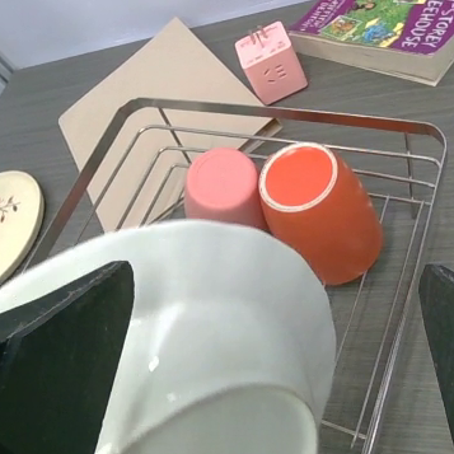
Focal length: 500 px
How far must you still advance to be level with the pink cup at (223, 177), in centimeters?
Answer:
Approximately 17.7cm.
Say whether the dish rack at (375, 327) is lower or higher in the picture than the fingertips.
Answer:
Lower.
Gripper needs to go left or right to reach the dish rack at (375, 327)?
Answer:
Right.
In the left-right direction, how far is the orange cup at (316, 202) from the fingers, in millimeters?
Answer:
Right: 24mm.
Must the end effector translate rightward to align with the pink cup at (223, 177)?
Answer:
No.
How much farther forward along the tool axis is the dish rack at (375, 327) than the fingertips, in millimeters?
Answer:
Approximately 109mm.
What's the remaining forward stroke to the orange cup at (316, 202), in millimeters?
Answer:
Approximately 137mm.
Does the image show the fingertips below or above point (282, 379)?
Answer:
Above.
